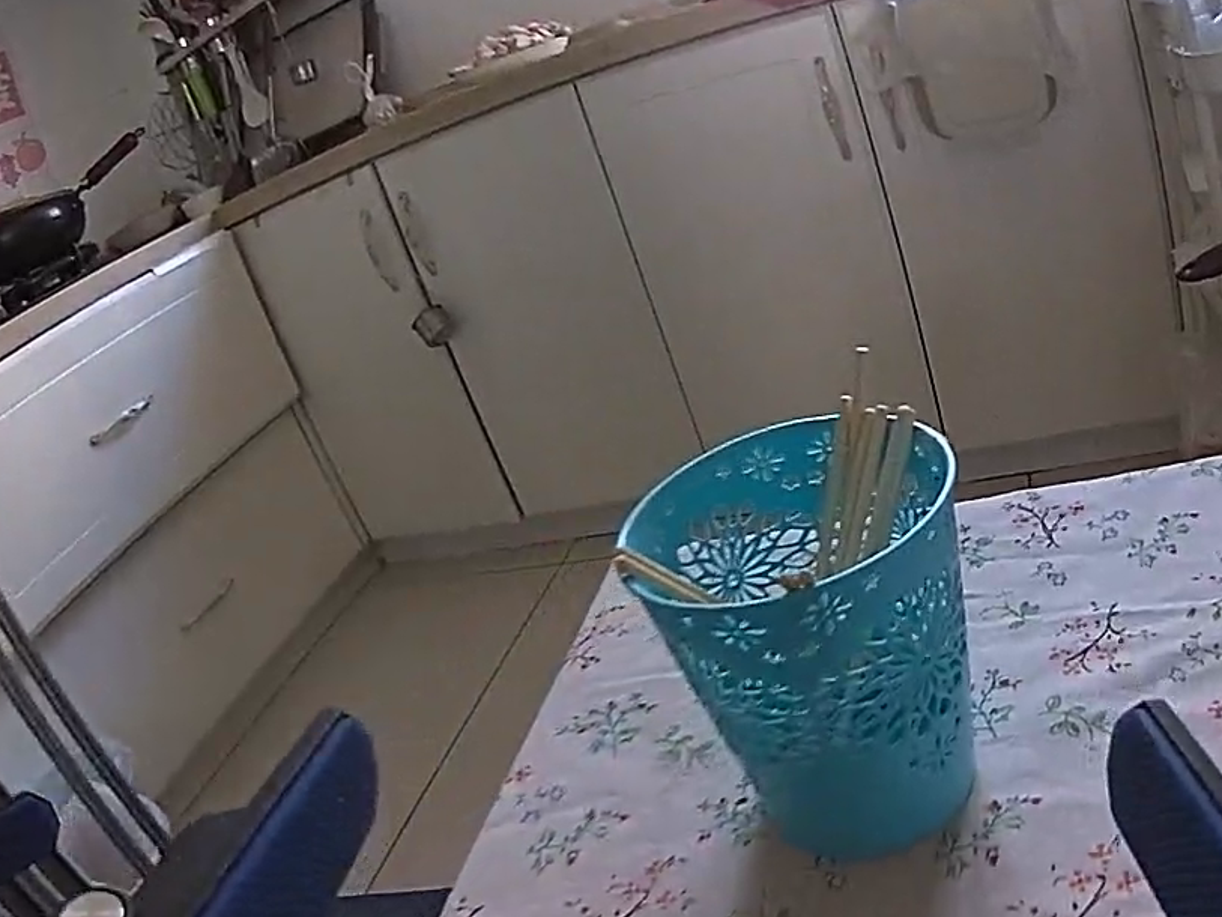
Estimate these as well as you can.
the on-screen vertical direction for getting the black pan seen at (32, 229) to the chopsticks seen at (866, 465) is down
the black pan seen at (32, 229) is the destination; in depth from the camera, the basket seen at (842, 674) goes farther
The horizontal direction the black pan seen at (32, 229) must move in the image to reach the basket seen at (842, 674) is right.
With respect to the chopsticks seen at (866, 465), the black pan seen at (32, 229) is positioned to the left in the frame.
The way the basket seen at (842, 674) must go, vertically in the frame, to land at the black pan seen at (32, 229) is up.
